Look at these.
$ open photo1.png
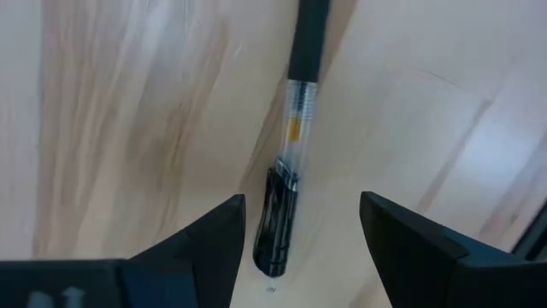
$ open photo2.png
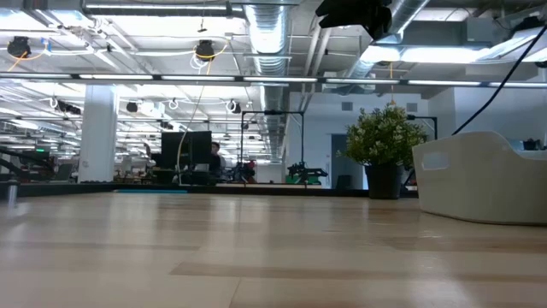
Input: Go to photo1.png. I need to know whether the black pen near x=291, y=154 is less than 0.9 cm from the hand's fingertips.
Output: no
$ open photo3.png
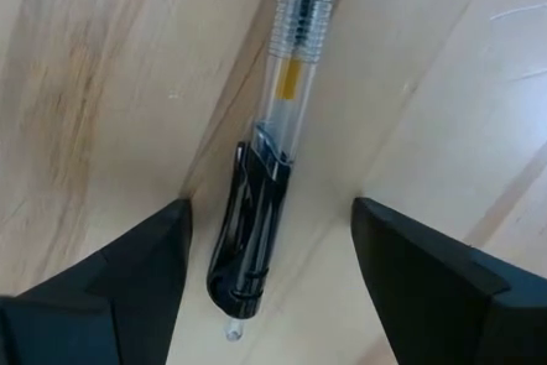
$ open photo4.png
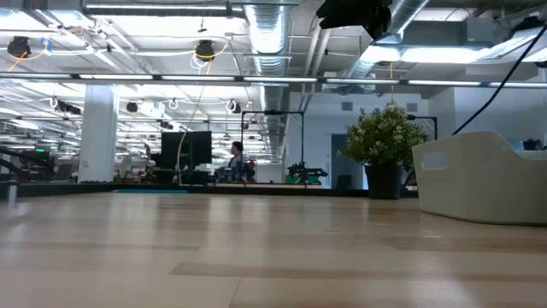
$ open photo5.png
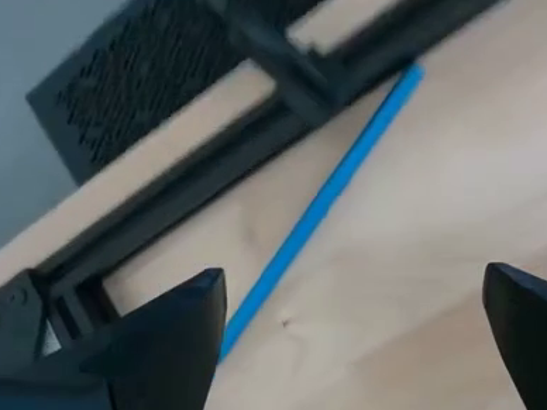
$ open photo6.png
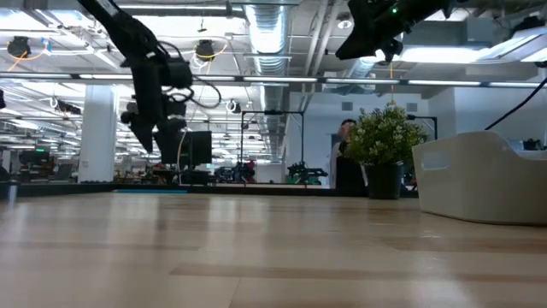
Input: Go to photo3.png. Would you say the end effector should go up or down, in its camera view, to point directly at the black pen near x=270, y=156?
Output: up
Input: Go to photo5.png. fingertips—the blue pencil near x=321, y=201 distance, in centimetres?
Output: roughly 9.3 cm
